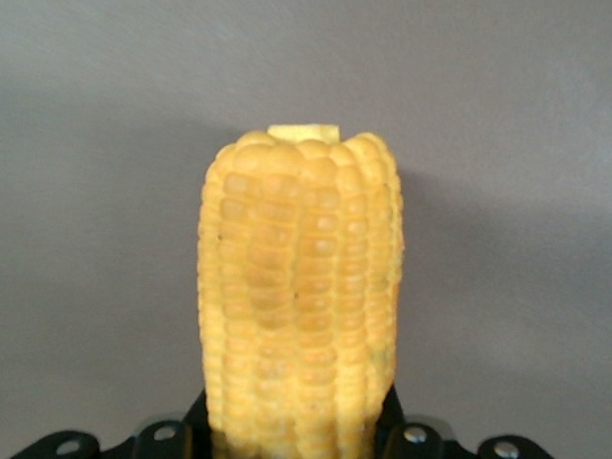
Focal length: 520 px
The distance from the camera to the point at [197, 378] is 20.3 centimetres.
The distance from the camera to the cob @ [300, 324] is 11.3 centimetres.
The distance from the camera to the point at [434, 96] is 17.6 centimetres.
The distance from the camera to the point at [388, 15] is 17.2 centimetres.
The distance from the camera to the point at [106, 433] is 21.0 centimetres.
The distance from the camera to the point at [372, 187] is 11.3 centimetres.
